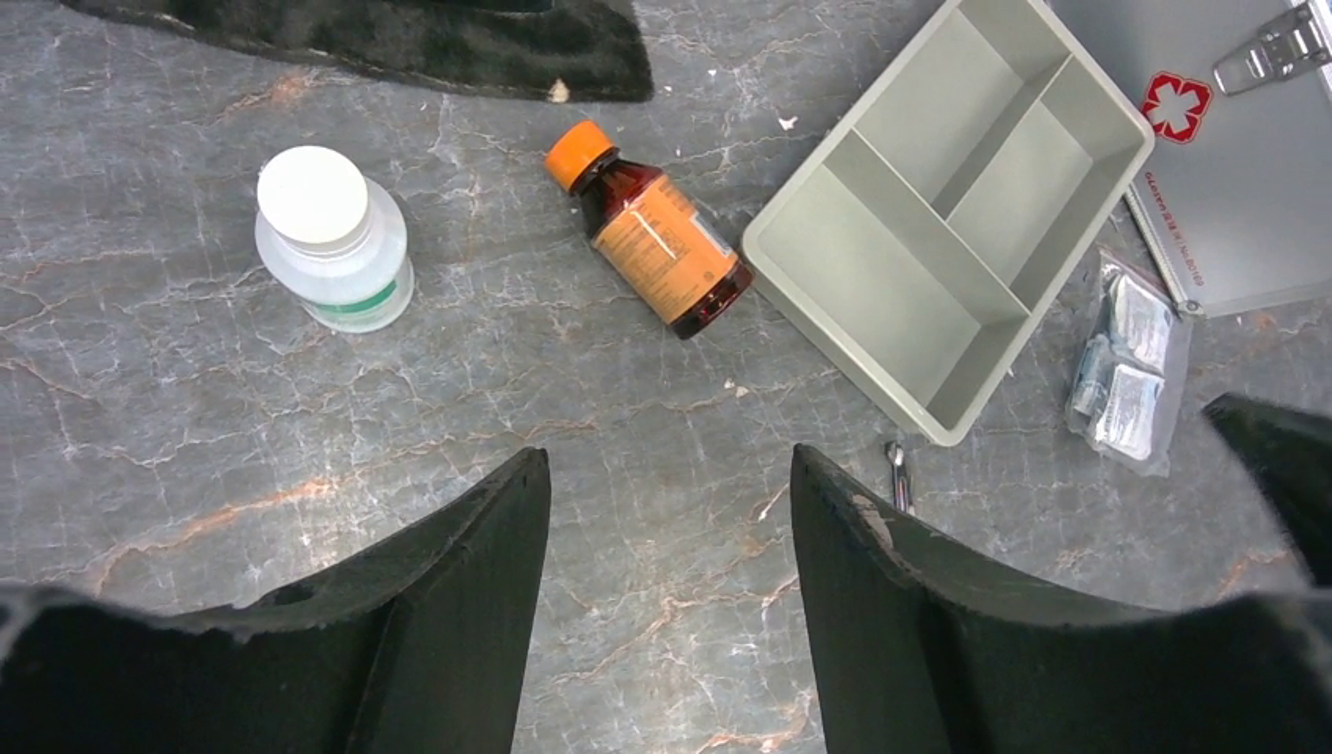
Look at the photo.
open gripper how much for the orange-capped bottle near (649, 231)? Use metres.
~0.040 metres
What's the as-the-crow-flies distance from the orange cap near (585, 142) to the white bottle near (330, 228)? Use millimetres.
~122 millimetres
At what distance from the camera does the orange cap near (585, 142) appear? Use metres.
~0.282 metres
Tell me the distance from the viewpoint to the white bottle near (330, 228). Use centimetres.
~19.1 centimetres
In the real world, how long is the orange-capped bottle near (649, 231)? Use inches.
~3.8 inches
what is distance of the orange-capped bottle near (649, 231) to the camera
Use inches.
~11.0 inches
